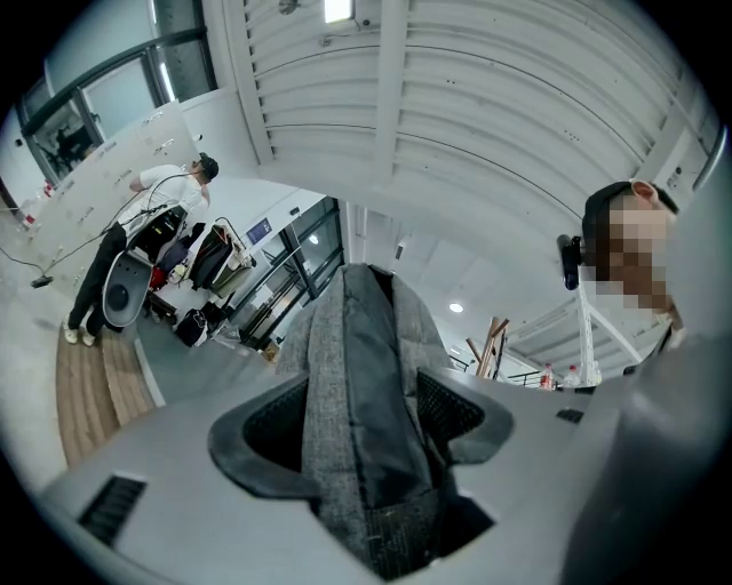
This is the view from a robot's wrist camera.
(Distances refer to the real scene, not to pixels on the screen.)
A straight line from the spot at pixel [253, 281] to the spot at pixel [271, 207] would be 1.64m long.
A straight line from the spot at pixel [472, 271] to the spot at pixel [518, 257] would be 3.38m long.
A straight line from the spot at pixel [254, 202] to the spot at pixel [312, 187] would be 1.13m long.
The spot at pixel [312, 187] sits 1.77m from the camera.
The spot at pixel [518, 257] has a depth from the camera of 1.22m.
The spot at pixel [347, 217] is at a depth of 4.56m.
